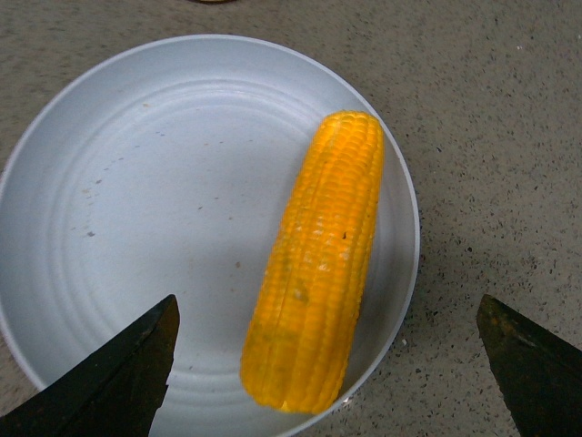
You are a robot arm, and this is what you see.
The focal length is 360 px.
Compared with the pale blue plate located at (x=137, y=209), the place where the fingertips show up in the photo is lower.
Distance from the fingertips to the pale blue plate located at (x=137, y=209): 0.15 m.
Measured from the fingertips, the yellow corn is 0.07 m away.
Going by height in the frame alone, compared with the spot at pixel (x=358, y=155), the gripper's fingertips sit lower.
